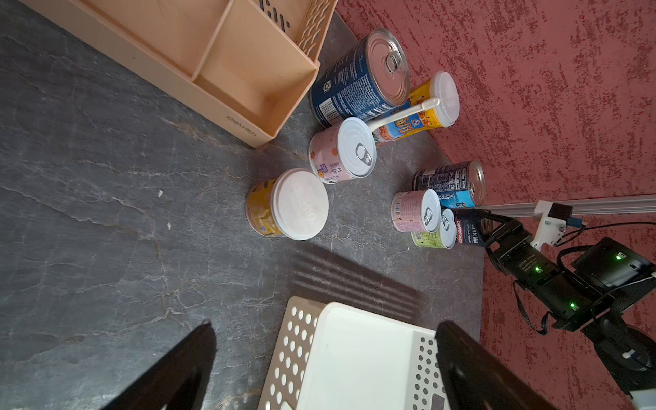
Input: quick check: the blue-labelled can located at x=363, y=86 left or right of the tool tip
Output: right
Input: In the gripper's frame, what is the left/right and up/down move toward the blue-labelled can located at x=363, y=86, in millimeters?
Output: 45 millimeters right, then 81 millimeters up
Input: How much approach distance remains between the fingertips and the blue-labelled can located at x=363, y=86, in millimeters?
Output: about 236 millimeters
